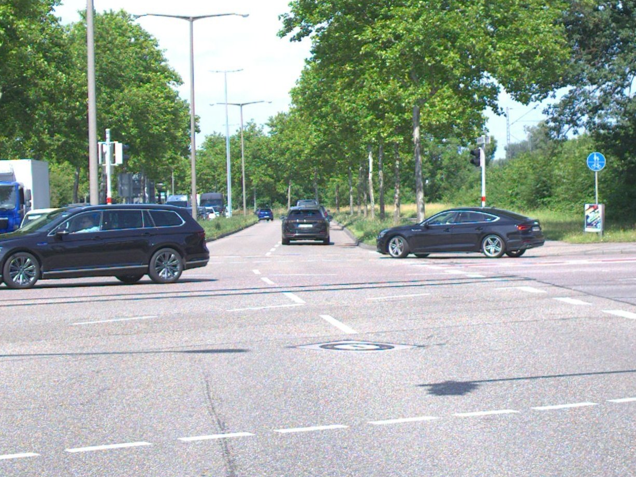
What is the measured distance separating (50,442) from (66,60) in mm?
67804

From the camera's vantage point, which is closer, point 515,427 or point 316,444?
point 316,444

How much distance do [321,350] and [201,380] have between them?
290 cm

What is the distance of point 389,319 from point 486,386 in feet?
23.3

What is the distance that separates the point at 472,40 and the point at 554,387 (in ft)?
139

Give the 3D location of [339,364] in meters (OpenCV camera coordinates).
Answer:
(0.19, 1.08, 15.36)

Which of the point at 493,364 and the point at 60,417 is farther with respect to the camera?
the point at 493,364

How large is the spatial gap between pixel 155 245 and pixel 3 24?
30.6 meters

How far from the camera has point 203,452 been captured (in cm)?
1023

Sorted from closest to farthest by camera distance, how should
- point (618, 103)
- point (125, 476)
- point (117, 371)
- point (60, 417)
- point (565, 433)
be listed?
point (125, 476)
point (565, 433)
point (60, 417)
point (117, 371)
point (618, 103)

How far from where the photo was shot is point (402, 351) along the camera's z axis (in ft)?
55.0

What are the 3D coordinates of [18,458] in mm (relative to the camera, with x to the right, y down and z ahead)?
(-1707, 1247, 10165)

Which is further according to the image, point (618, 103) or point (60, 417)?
point (618, 103)

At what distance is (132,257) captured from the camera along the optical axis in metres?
32.0

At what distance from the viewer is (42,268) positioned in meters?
31.2

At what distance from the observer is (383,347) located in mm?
17062

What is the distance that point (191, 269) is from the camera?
3258cm

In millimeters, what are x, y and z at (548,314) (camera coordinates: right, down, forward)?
(2762, 903, 21242)

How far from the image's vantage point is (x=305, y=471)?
9.70m

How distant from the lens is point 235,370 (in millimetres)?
14862

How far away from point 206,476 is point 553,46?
48.7m

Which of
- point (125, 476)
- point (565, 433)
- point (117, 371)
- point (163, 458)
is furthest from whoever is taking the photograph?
point (117, 371)

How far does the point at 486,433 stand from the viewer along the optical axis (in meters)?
11.1
